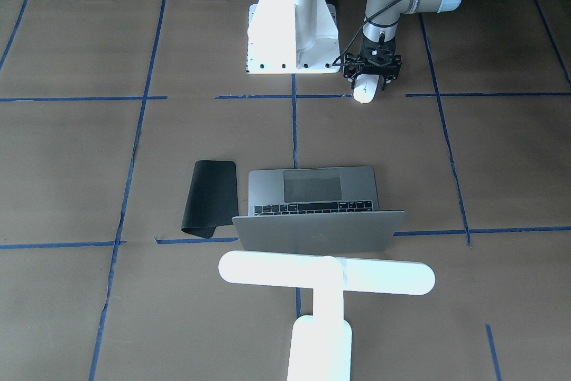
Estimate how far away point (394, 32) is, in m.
0.814
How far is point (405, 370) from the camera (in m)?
0.730
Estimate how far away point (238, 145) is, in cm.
92.8
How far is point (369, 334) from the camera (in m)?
0.756
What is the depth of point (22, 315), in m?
0.746
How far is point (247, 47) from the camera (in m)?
1.058
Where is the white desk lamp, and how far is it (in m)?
(321, 345), 0.422 m
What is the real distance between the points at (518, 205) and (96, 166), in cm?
103.2
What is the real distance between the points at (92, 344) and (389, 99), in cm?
90.1
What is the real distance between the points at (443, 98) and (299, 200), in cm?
50.7
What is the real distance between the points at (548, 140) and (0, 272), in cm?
133.8
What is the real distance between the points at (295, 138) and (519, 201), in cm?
57.7
